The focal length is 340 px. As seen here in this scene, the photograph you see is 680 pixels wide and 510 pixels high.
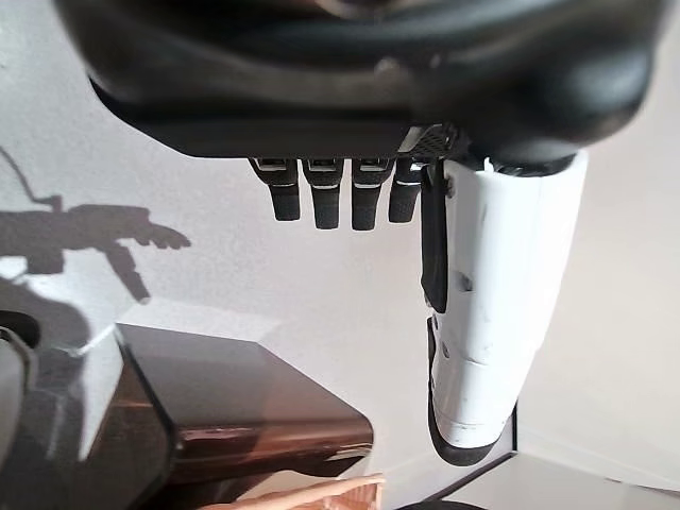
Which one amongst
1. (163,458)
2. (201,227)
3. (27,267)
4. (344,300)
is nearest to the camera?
(163,458)

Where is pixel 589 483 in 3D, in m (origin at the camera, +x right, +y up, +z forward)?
(0.969, -0.934, 1.368)

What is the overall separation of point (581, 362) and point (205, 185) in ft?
5.348

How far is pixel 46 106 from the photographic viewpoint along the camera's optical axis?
0.541 metres

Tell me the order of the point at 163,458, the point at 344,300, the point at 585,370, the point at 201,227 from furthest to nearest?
the point at 585,370
the point at 344,300
the point at 201,227
the point at 163,458

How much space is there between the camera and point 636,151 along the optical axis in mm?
1355

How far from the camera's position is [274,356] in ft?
2.238

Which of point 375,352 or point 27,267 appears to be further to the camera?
point 375,352

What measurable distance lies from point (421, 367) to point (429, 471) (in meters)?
0.362

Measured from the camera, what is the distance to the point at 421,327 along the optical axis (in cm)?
121.4

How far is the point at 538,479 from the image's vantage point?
4.535 feet

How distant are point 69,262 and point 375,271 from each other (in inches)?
29.09

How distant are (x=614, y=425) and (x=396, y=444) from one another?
977 millimetres

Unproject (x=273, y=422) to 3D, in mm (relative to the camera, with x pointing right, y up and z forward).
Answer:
(-83, -189, 379)

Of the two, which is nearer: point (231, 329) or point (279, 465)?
point (279, 465)

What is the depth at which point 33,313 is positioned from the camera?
514mm

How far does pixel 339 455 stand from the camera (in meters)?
0.439

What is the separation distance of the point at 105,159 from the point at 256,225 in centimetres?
30.3

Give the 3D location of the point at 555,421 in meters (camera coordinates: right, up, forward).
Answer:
(0.925, -0.758, 1.527)

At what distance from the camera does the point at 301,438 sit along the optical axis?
38.9 cm

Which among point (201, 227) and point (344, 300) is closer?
point (201, 227)

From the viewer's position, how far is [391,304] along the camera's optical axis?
1105 millimetres

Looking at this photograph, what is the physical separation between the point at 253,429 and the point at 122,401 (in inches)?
14.84
